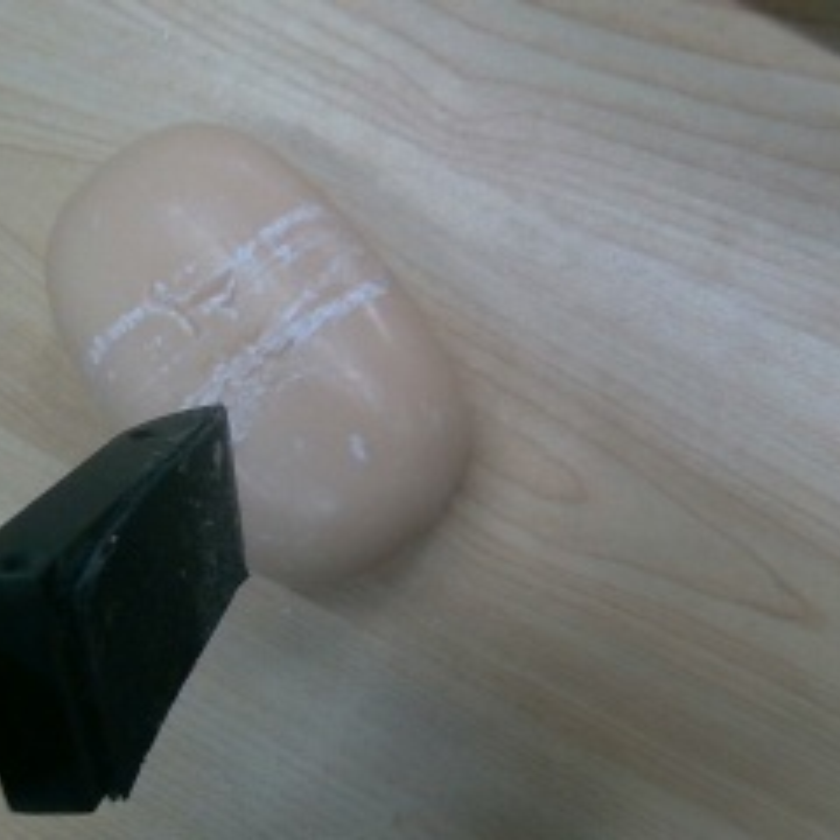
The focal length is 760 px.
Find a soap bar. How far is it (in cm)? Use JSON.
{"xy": [225, 299], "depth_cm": 12.9}
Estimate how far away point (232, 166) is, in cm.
13.6
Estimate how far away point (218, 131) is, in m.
0.143
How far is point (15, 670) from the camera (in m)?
0.060
